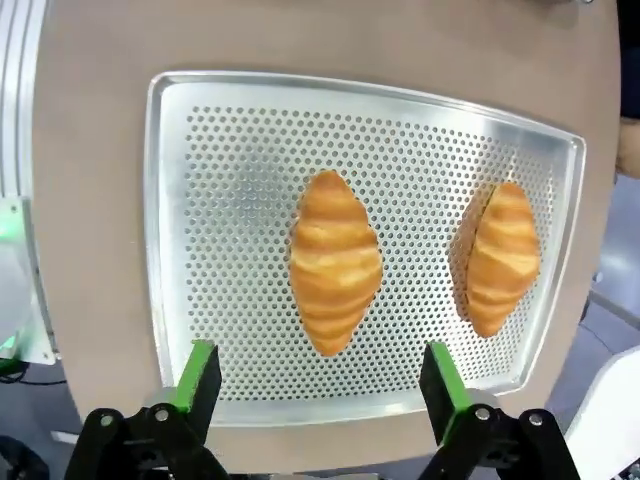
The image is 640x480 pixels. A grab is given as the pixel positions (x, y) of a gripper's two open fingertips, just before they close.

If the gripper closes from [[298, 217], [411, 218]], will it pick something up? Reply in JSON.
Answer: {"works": false, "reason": "slips"}

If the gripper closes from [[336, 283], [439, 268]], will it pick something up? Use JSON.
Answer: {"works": false, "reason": "finger_hits_object"}

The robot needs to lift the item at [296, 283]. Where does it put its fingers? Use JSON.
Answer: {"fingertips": [[274, 272], [388, 267]]}

